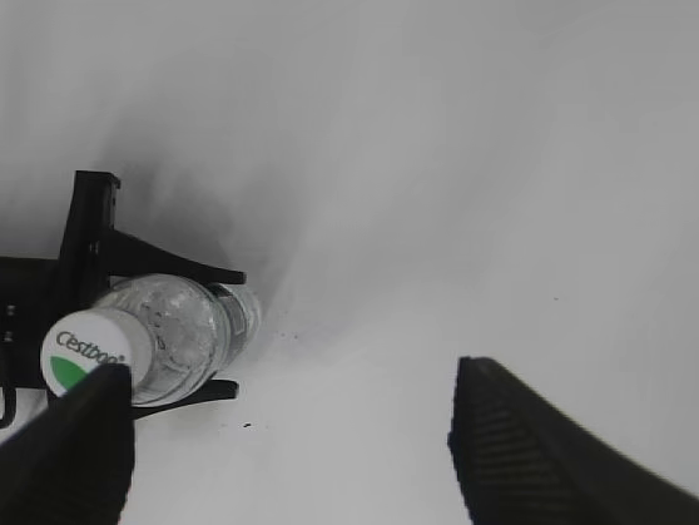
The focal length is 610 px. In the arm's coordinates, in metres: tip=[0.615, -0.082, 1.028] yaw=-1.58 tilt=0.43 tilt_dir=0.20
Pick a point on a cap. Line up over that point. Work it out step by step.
Cap: pixel (88, 338)
Spot straight below the gripper: (327, 318)
Offset right in the image: about -0.074 m
Offset up in the image: about 0.005 m (measured parallel to the ground, though from here the point appears below the landing spot)
Image right, in the arm's axes = (cos(yaw), sin(yaw)) = (cos(-1.58), sin(-1.58)) = (-0.009, -1.000)
Image up, in the arm's axes = (-sin(yaw), cos(yaw)) = (1.000, -0.009)
Move = offset right * image right + offset up * image up = -0.074 * (-0.009, -1.000) + 0.005 * (1.000, -0.009) = (0.006, 0.074) m
Target = tip + move = (0.615, -0.082) + (0.006, 0.074) = (0.621, -0.008) m
Length of the move = sqrt(0.006^2 + 0.074^2) = 0.074 m
Lined up already (within 0.02 m)? 0.074 >= 0.02, so no
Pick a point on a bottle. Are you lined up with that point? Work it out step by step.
Bottle: pixel (177, 331)
Spot straight below the gripper: (327, 318)
Offset right in the image: about -0.061 m
Offset up in the image: about 0.002 m
Image right, in the arm's axes = (cos(yaw), sin(yaw)) = (cos(-1.58), sin(-1.58)) = (-0.009, -1.000)
Image up, in the arm's axes = (-sin(yaw), cos(yaw)) = (1.000, -0.009)
Move = offset right * image right + offset up * image up = -0.061 * (-0.009, -1.000) + 0.002 * (1.000, -0.009) = (0.003, 0.061) m
Target = tip + move = (0.615, -0.082) + (0.003, 0.061) = (0.618, -0.021) m
Length of the move = sqrt(0.003^2 + 0.061^2) = 0.061 m
Lined up (within 0.02 m)? 0.061 >= 0.02, so no
